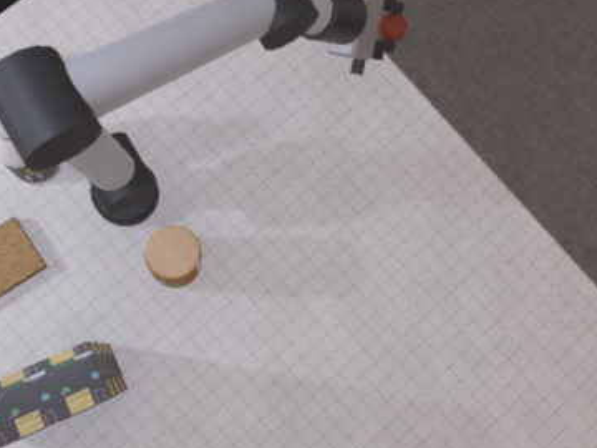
[request] What's the depth of point 380,392 in this frame?
A: 139.4 cm
B: 203.4 cm
C: 95.5 cm
D: 296.9 cm
[reply] C
[request] Estimate depth: point 296,70.
A: 101.7 cm
B: 50.9 cm
C: 143.8 cm
D: 71.9 cm
[reply] A
[request] From this vantage point, how far off is point 4,364?
A: 89.3 cm
B: 51.1 cm
[reply] A
[request] How far is point 332,14 located from point 296,70?
A: 11.8 cm
B: 23.6 cm
[reply] B
[request] Point 111,191 is how far from the camera?
A: 53.1 cm
B: 80.2 cm
[reply] B
